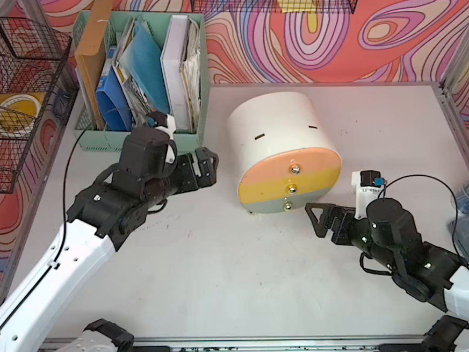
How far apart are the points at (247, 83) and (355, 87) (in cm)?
34.7
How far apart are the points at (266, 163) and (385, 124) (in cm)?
51.6
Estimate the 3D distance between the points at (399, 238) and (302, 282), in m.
0.323
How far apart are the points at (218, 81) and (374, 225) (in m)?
0.752
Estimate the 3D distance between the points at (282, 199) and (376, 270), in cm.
28.7
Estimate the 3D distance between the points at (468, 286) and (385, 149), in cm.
56.8
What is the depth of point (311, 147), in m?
0.789
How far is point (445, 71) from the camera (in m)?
1.232
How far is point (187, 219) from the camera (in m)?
0.946
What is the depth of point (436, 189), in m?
0.723
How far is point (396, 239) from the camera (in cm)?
61.6
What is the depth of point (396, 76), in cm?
125.3
